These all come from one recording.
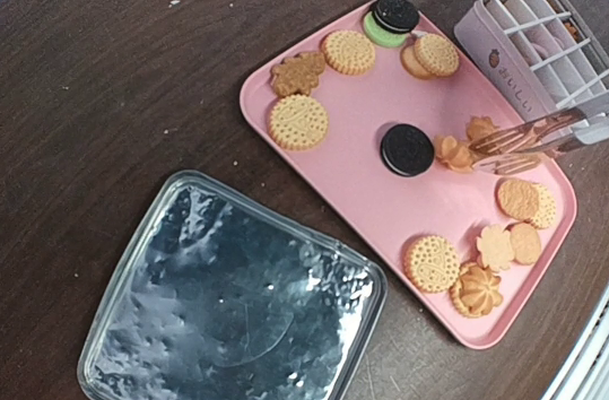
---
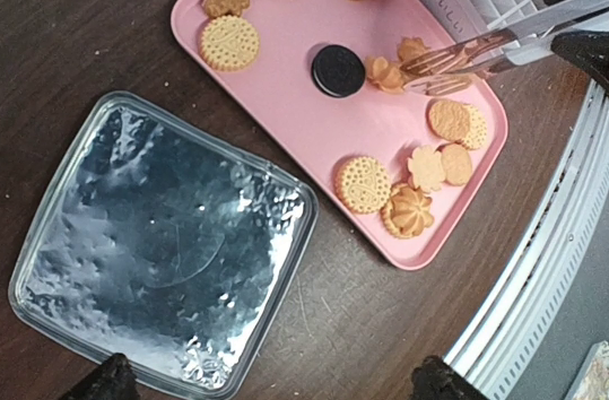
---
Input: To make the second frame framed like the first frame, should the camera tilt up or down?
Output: Up.
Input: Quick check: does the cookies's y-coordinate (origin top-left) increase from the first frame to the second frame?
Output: No.
